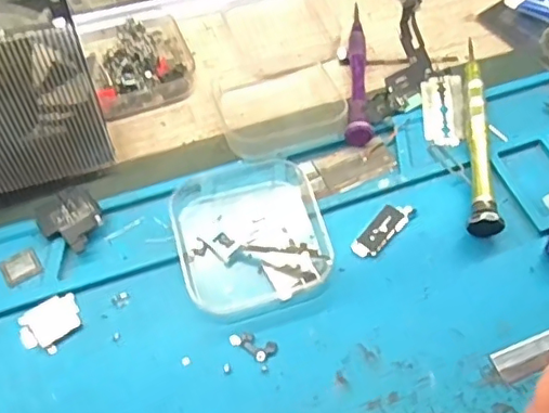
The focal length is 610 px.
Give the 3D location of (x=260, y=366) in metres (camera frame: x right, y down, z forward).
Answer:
(-0.005, 0.064, 0.247)

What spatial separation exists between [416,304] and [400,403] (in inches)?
1.72

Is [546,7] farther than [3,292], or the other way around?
[546,7]

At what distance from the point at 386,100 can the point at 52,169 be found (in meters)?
0.165

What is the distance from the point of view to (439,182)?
292 millimetres

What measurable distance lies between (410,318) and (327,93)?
0.132 metres

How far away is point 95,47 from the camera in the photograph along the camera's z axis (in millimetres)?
349

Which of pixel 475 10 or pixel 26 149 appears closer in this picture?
pixel 26 149

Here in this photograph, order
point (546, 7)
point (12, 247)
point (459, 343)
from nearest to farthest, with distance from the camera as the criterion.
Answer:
point (459, 343) → point (12, 247) → point (546, 7)

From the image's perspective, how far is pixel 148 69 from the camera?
326mm

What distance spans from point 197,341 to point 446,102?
176mm

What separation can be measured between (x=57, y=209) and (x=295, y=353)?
0.402ft

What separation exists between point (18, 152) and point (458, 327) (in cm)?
20.5

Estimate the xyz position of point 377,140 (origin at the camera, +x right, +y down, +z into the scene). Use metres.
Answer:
(0.052, -0.034, 0.305)

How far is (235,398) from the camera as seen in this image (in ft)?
0.792

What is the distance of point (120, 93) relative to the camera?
32.5 centimetres

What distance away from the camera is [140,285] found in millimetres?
268

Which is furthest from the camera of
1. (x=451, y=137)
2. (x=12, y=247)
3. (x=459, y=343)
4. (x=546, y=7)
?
(x=546, y=7)

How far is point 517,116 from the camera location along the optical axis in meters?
0.313

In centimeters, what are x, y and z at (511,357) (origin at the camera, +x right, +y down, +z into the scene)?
(9.8, 6.2, 24.5)

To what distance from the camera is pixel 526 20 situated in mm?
358

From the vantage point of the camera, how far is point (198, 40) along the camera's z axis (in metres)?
0.359
